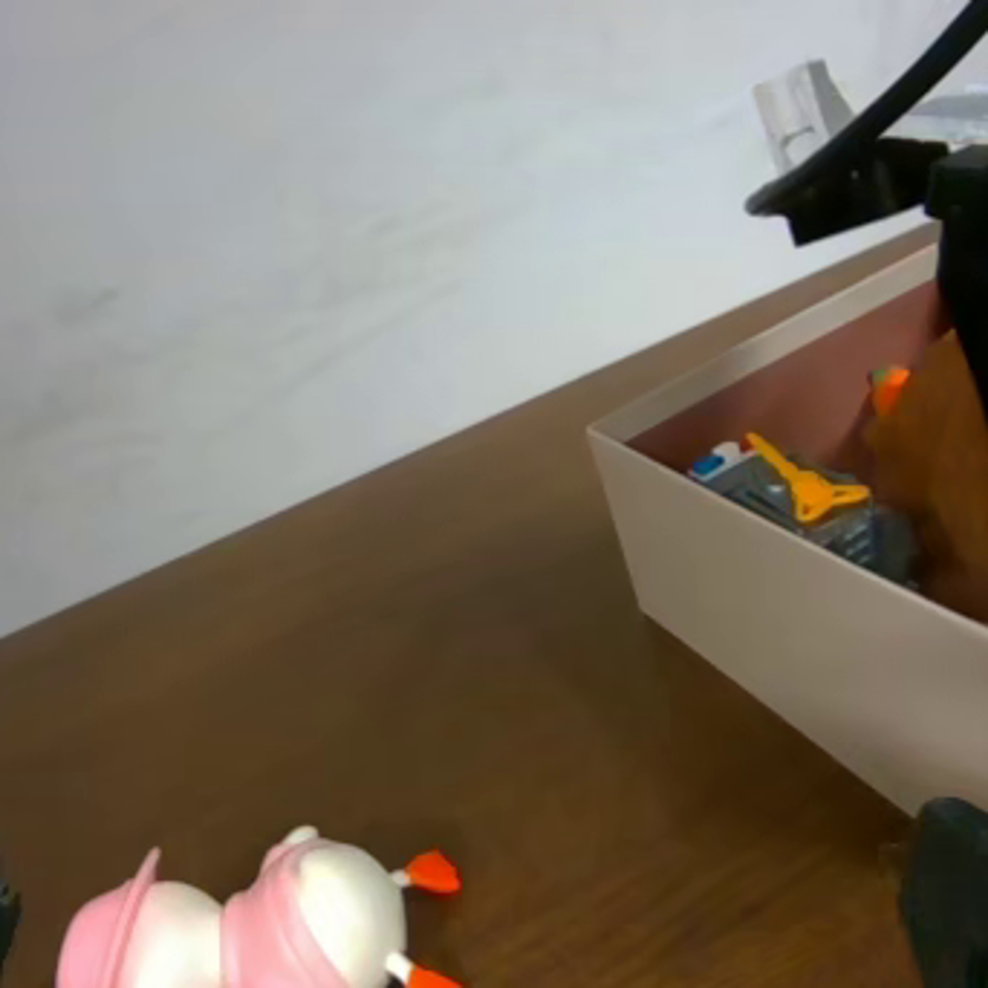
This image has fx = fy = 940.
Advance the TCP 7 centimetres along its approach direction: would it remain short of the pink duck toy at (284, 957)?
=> yes
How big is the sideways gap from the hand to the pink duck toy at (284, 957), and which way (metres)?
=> left by 0.052 metres
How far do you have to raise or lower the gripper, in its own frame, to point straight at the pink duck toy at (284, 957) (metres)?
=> down by 0.159 metres
